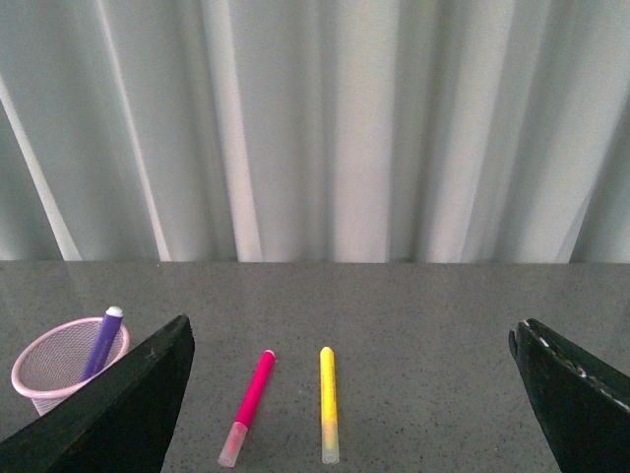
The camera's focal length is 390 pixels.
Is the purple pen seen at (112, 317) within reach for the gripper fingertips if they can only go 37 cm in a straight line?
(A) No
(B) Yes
B
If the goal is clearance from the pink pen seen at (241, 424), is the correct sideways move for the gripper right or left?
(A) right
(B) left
A
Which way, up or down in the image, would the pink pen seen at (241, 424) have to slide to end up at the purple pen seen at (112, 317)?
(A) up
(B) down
A
